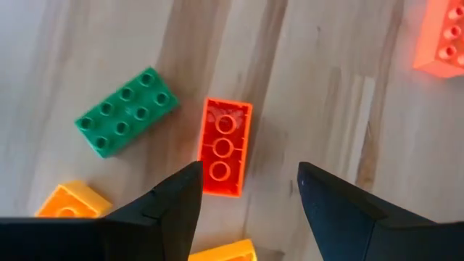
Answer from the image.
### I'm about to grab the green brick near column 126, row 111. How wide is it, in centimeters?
3.2 centimeters

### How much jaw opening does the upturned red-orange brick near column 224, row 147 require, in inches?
1.3 inches

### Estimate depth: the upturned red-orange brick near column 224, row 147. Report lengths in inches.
6.3 inches

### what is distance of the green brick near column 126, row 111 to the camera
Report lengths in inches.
6.1 inches

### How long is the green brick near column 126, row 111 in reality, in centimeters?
6.2 centimeters

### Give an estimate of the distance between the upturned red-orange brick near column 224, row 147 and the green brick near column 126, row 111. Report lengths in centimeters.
6.9 centimeters

